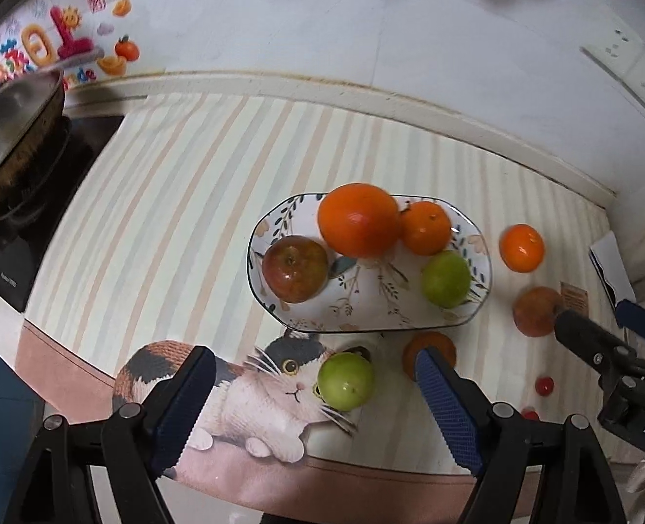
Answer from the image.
The spot at pixel (212, 244) is farther from the camera than the spot at pixel (264, 451) by 83 millimetres.
In camera coordinates, the spot at pixel (271, 226) has a depth of 325 millimetres.
The estimated distance from the spot at pixel (254, 95) to the spot at pixel (264, 451) is 510 millimetres.
The camera's distance to the spot at pixel (254, 95) comes out to 438 millimetres.
Going straight from the spot at pixel (142, 245) to the spot at pixel (465, 70) covers 496 millimetres.
